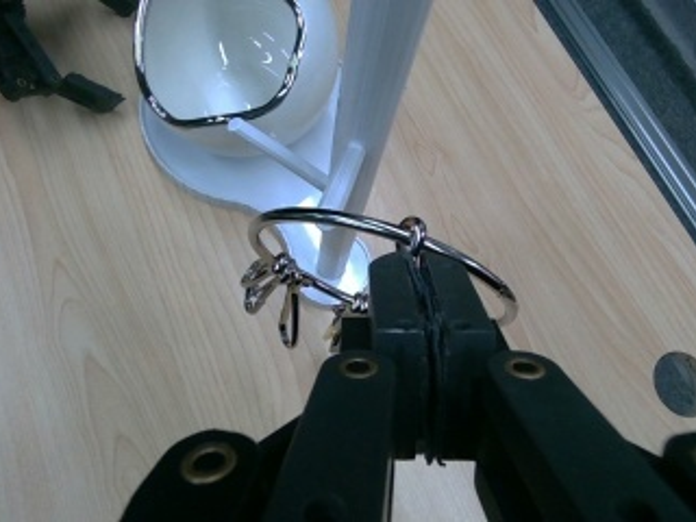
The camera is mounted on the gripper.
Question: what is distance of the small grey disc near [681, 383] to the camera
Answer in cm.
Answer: 35.4 centimeters

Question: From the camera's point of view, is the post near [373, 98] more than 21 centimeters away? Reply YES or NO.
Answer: NO

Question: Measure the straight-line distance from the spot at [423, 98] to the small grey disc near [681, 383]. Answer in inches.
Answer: 12.2 inches

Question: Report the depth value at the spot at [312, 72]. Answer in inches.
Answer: 11.6 inches

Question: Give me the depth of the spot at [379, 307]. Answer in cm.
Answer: 8.7 centimeters

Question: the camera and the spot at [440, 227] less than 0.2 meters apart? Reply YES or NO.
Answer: NO

